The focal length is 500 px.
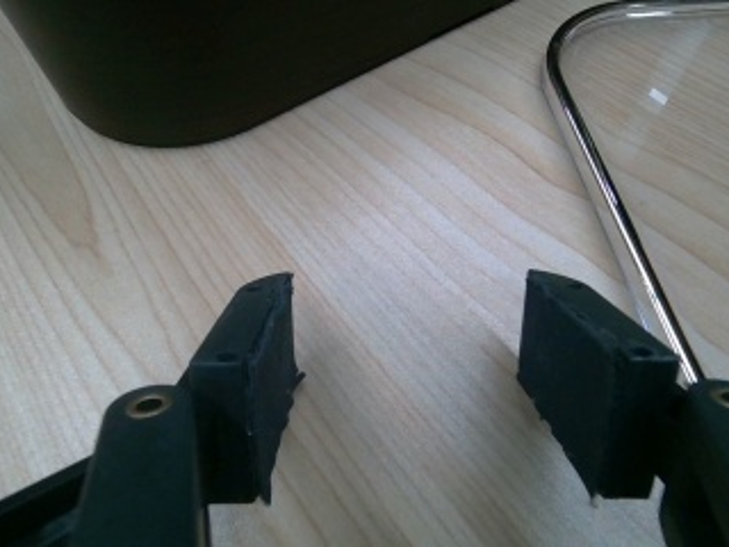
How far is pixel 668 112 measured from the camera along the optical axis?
149mm

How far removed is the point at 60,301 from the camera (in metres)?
0.117

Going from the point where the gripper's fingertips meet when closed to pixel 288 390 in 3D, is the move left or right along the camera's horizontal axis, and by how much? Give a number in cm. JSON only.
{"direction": "left", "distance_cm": 2.2}

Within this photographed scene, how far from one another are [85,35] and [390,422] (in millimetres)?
111

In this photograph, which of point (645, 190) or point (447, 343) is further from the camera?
point (645, 190)

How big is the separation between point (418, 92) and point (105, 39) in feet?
0.286

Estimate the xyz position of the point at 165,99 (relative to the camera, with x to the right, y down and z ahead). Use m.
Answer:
(-0.052, -0.045, 0.128)

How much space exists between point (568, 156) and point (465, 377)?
0.075 m

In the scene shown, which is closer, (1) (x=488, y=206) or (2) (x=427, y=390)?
(2) (x=427, y=390)

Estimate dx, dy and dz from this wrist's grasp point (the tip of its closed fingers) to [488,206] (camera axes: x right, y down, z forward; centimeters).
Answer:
(2.4, -2.4, 1.9)

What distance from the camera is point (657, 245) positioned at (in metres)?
0.124

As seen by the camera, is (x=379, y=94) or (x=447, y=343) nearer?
(x=447, y=343)

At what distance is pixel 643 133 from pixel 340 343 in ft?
0.359

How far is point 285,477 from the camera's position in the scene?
96mm

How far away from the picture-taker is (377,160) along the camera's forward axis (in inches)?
5.52

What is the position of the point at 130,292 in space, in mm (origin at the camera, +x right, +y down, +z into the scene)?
(-56, 5, 118)

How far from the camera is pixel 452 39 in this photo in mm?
170

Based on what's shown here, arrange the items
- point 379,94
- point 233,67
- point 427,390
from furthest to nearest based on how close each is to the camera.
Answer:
point 379,94, point 233,67, point 427,390

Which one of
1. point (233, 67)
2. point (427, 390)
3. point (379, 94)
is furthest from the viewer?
point (379, 94)

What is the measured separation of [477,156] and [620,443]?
0.094 m

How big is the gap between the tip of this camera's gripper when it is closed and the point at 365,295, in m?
0.011

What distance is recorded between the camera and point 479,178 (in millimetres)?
136

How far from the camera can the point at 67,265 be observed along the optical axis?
12.3cm

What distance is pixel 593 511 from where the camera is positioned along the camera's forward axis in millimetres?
93

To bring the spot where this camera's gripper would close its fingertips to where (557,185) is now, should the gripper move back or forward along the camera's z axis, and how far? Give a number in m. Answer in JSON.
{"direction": "forward", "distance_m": 0.022}

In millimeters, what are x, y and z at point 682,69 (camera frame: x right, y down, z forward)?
(103, -66, 159)

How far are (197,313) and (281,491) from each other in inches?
1.76
